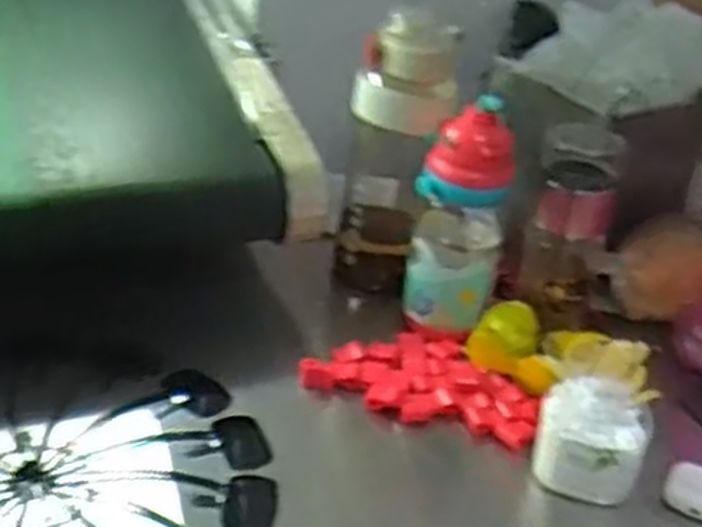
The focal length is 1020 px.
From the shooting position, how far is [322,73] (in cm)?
127.8

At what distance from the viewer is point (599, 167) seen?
834 millimetres

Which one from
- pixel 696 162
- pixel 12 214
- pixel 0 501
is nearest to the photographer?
pixel 0 501

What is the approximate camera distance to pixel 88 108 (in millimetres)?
889

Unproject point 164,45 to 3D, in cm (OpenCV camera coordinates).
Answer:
(-17.8, -20.8, 97.9)

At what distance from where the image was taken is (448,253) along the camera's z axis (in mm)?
920

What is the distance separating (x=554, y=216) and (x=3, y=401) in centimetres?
45.8

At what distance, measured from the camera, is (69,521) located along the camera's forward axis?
0.676 meters

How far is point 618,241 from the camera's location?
0.950 metres

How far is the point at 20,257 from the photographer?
788mm

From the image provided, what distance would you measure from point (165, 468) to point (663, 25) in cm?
56.4

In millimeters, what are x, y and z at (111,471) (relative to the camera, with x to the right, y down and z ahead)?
(-169, 147, 720)

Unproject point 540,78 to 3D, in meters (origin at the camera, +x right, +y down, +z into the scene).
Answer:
(0.166, -0.163, 0.901)

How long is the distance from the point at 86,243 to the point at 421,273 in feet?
0.917

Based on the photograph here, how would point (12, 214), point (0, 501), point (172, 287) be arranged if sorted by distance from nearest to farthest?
point (0, 501) → point (12, 214) → point (172, 287)

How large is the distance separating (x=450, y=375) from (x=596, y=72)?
29.8 centimetres

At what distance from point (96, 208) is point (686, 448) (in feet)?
1.791

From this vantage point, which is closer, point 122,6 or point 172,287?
point 172,287

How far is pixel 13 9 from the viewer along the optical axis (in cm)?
97.5

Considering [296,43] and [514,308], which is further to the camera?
[296,43]

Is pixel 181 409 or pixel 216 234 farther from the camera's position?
pixel 216 234

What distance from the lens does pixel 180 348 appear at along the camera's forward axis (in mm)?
870

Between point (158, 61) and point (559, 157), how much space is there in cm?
38.6
